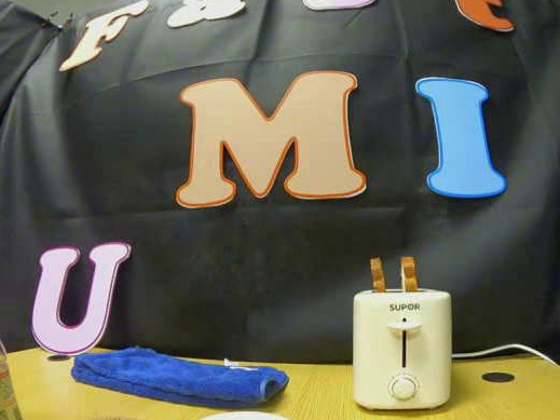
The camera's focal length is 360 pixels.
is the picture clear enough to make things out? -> yeah, it's reasonably well lit and the main objects are easy to make out, though it looks a little soft.
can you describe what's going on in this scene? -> a white toaster with two brown slices sticking out the top sits on a yellowish wooden table, with a blue cloth lying to its left. behind them is a black fabric backdrop with big colorful cutout letters on it, including a u, an m and an i. a bit of something like a bottle shows at the left edge.
Is the folded blue cloth seen at [179, 377] or the white toaster seen at [403, 348] the nearer one? Tell me briefly. -> Going with the white toaster.
What's the depth of the surface at [248, 334] in this frame in meters? Answer in a sentence. -> The camera is 0.723 m from the surface at [248, 334].
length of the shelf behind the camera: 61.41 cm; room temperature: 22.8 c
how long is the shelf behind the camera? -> 61.41 cm
Which one is farther, camera-wise: the surface at [449, 134] or the surface at [296, 23]? Answer in a sentence. -> The surface at [296, 23] is deeper.
